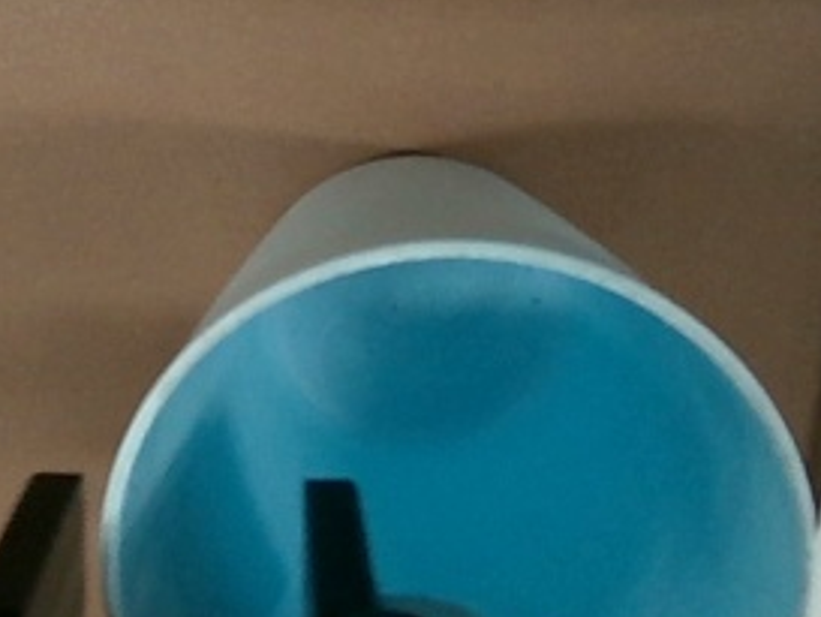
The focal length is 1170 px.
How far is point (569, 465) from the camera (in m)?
0.183
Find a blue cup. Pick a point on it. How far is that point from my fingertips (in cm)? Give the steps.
Where the fingertips would meet: at (188, 577), depth ≈ 16.4 cm
Blue cup: at (569, 461), depth ≈ 18.3 cm
Ahead = object depth − fingertip depth = 18.3 − 16.4 = 1.9 cm
Right of the fingertips ≈ 5.9 cm
Down from the fingertips ≈ -1.1 cm
Distance = √(ahead² + right² + down²) = √(1.9² + 5.9² + (-1.1)²) = 6.3 cm
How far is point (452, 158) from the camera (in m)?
0.199
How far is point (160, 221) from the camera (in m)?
0.205
